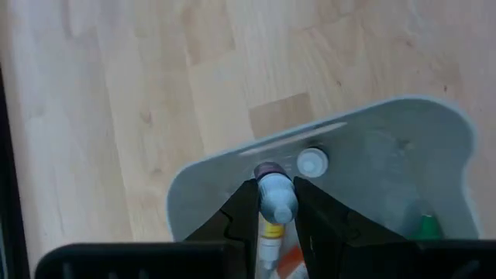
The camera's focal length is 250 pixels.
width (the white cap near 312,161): 0.7 inches.
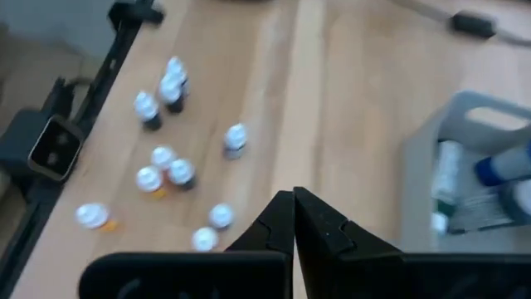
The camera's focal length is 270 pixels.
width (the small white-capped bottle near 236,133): 0.8 inches.
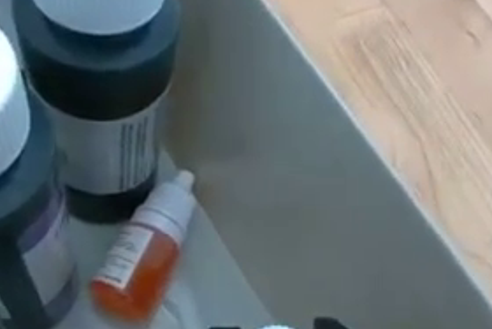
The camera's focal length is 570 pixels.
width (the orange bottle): 0.7 inches.
